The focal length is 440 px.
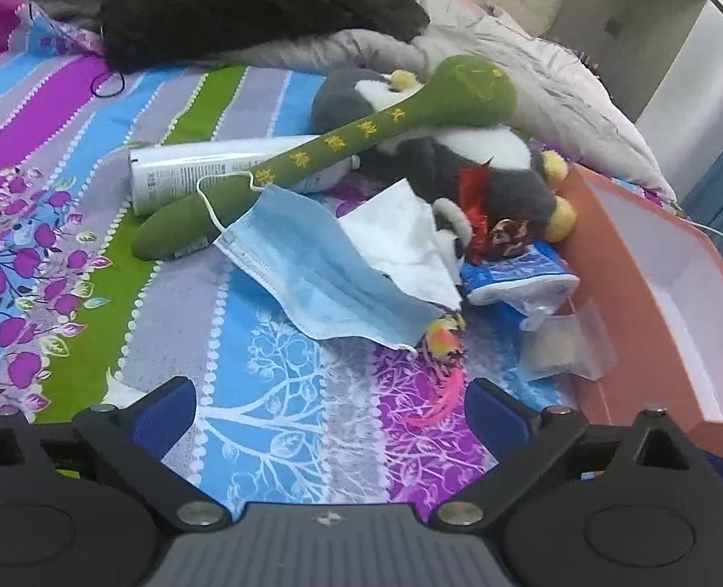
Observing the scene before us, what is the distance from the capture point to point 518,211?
426 mm

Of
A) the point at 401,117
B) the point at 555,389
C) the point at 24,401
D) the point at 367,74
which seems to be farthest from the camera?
the point at 367,74

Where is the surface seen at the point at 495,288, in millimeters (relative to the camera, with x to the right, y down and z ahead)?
(106, -4, 337)

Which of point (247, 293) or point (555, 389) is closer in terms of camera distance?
point (247, 293)

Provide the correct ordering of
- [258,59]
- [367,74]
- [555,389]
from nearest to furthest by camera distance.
[555,389] < [367,74] < [258,59]

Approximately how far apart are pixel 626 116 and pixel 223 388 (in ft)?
7.12

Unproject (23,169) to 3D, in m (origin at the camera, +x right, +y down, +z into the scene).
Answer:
(-0.321, -0.118, 0.318)

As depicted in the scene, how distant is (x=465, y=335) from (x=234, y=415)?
0.21 m

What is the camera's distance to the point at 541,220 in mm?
432

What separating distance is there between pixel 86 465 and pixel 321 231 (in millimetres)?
276

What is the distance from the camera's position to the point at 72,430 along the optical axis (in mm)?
77

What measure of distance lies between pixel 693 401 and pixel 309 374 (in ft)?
0.95

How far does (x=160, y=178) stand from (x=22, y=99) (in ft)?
0.94

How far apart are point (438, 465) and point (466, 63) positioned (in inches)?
16.40

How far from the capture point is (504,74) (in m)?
0.45

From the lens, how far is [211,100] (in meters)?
0.48

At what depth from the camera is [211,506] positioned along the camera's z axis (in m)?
0.06

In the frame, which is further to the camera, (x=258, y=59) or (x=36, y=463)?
(x=258, y=59)

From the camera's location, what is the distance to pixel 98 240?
1.024ft

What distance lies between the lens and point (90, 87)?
436mm

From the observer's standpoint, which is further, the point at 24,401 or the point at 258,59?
the point at 258,59

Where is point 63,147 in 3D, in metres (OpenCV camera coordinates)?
(-0.299, -0.147, 0.353)

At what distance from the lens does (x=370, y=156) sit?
453 mm
